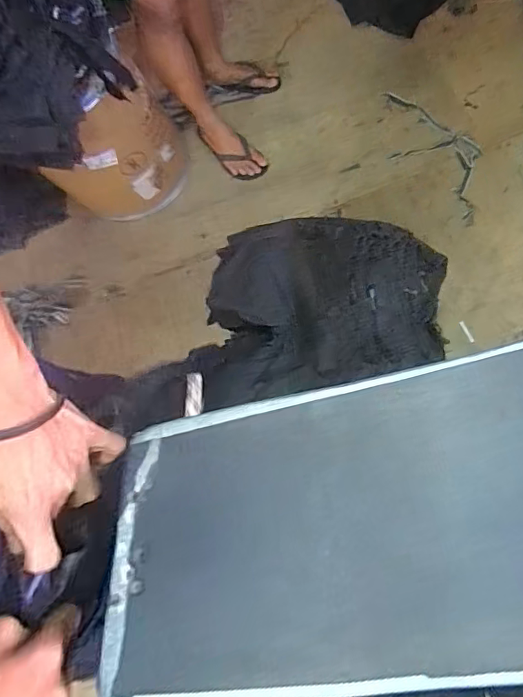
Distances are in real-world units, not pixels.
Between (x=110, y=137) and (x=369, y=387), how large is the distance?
97.2 cm

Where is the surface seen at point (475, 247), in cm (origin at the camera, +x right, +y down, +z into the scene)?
(58.0, -27.2, 121.5)

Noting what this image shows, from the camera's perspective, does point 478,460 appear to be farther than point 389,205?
No

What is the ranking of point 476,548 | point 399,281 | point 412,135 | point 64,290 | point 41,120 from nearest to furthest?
point 476,548 < point 399,281 < point 41,120 < point 412,135 < point 64,290

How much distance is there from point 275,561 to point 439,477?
0.14 m

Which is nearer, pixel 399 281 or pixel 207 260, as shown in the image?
pixel 399 281

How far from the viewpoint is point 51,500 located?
1.567ft

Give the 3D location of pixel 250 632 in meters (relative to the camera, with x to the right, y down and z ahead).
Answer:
(0.005, 0.189, 0.429)

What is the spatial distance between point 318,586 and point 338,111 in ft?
4.16

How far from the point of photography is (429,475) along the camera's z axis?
0.42 meters

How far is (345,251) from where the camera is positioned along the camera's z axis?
766 millimetres

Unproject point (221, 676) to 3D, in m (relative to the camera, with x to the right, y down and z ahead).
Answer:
(-0.015, 0.211, 0.428)

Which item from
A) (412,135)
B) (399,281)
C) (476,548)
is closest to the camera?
(476,548)

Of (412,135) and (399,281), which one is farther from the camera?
(412,135)

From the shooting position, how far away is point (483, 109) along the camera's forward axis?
1242mm

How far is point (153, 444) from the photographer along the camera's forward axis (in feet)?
1.54

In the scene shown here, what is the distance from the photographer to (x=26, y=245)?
152.7 cm

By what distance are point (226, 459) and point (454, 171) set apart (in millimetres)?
1127

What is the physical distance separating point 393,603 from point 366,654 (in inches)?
1.36

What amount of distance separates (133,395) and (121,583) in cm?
17.3

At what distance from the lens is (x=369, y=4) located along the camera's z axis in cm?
132.1

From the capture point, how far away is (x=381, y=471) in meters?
0.43

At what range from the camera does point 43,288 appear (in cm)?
149.2
